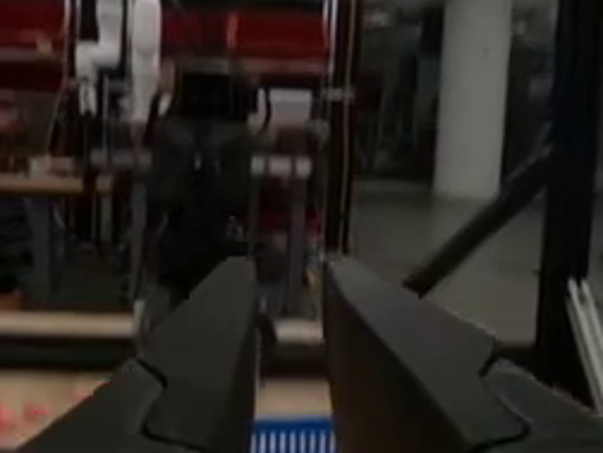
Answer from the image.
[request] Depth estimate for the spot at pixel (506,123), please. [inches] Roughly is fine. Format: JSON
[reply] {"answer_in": 195}
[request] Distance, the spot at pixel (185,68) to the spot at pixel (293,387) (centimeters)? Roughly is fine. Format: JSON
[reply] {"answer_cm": 32}
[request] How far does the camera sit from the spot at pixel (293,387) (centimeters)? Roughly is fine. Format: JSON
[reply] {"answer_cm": 76}
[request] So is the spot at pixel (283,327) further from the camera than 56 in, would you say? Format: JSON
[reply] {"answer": false}
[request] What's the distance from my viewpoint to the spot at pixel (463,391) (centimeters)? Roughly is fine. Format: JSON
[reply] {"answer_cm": 7}
